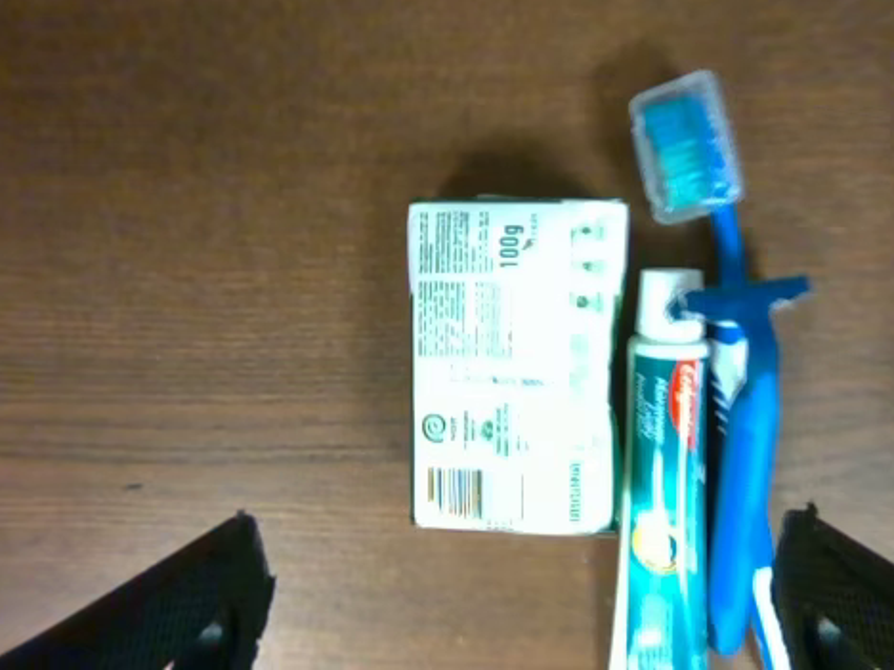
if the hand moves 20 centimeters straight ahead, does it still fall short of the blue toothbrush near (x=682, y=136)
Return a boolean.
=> False
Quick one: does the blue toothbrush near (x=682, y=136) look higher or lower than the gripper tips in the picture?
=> Higher
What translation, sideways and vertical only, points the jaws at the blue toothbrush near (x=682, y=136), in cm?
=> Right 4.3 centimeters, then up 4.5 centimeters
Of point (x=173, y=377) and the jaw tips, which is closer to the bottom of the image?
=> The jaw tips
